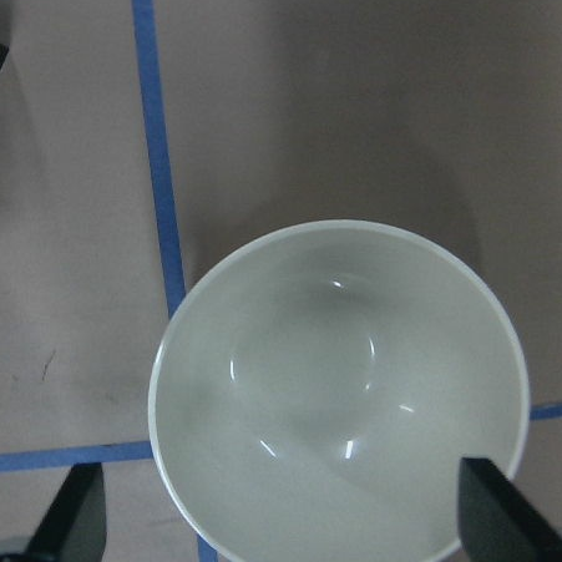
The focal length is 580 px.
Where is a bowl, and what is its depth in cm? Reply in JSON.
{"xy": [342, 359], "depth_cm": 29.8}
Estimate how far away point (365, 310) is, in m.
0.294
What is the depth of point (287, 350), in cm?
29.7
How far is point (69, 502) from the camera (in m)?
0.124
